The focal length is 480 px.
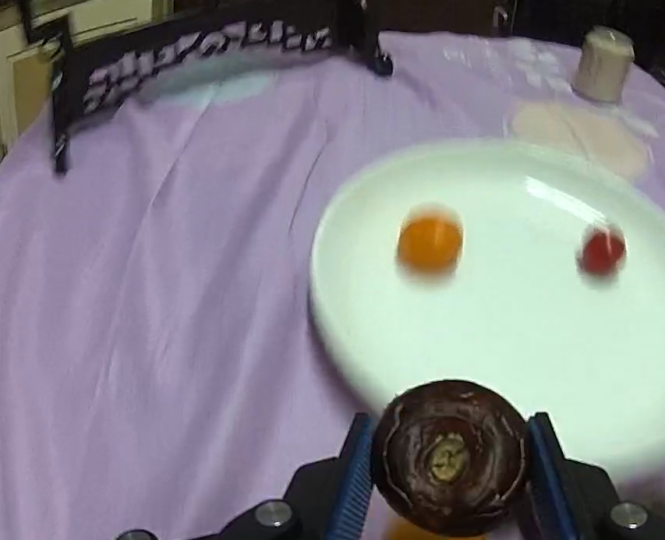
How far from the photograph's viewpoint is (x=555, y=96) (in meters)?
0.507

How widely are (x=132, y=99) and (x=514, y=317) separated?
0.459 metres

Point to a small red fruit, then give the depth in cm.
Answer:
(602,252), 26.6 cm

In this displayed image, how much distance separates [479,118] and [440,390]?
39.8cm

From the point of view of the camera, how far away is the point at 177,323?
270 millimetres

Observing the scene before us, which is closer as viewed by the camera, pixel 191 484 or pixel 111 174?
pixel 191 484

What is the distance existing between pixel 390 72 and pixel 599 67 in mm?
253

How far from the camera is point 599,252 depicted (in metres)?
0.267

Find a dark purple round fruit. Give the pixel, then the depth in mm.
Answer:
[447, 467], 102 mm

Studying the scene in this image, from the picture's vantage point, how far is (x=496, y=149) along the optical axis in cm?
33.8

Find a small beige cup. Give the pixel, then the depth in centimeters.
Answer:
[603,65], 46.8 centimeters

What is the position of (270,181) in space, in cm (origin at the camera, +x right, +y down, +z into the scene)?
(-5.0, -6.8, 36.6)

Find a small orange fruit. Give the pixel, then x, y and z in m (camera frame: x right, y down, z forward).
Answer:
(428, 242), at (0.054, -0.016, 0.269)

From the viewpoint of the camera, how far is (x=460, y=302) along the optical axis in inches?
10.57

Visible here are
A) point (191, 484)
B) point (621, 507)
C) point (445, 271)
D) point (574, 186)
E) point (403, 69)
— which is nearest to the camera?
point (621, 507)

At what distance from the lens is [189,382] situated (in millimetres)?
241

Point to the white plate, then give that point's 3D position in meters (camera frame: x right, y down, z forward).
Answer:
(528, 354), at (0.105, 0.046, 0.242)

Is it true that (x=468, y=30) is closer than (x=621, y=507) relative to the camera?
No

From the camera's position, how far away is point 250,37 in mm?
502

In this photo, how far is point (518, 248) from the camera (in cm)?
30.0

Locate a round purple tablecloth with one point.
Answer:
(99, 354)

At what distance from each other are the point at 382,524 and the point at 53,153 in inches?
17.12

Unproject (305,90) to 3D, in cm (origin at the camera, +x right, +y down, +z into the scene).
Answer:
(-3.7, -19.5, 50.0)
